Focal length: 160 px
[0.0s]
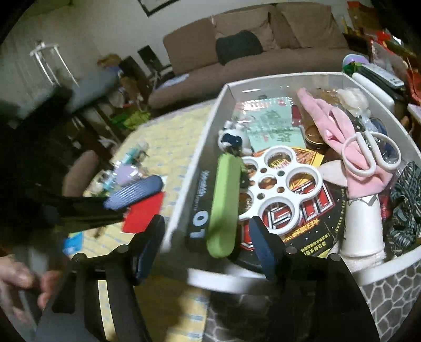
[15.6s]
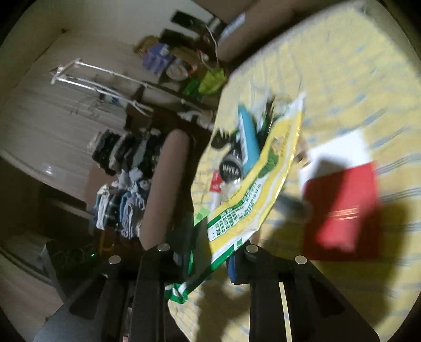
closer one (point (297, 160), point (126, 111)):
Point (297, 160)
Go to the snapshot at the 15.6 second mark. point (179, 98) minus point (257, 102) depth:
88.5 centimetres
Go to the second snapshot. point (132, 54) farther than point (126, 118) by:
19.6 centimetres
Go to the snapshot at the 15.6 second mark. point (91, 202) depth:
115.2 centimetres
